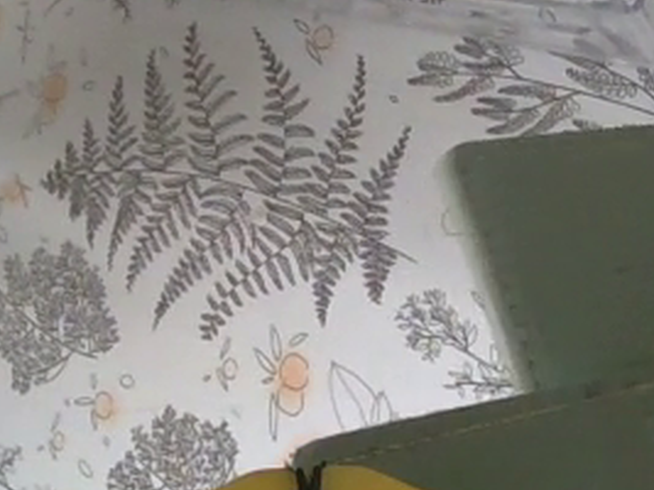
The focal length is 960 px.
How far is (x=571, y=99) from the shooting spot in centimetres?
24.0

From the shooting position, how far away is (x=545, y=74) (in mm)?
245

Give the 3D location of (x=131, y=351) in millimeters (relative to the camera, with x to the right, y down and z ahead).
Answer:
(-65, 35, 322)

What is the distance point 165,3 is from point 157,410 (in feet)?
0.454

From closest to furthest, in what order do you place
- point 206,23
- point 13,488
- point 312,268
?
point 312,268 < point 206,23 < point 13,488

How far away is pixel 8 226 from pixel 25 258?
17mm

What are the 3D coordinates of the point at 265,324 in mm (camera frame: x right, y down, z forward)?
(-19, 23, 290)

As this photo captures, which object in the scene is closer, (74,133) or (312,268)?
(312,268)

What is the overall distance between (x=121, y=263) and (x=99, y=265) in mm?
11

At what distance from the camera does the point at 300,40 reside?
0.958 ft

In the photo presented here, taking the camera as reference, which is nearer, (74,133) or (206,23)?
(206,23)

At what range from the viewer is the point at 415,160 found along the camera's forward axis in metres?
0.265

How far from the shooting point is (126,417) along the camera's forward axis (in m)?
0.320

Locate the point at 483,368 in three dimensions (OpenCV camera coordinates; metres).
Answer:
(0.039, 0.031, 0.248)

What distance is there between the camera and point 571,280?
152mm

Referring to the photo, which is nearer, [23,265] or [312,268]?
[312,268]

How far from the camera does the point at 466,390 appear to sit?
25.0 centimetres

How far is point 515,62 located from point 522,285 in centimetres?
11.7

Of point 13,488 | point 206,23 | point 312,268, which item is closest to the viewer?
point 312,268

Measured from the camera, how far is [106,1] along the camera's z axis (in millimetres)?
347

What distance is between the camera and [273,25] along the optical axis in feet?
0.984

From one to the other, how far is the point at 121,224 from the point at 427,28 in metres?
0.130

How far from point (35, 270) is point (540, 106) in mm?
202
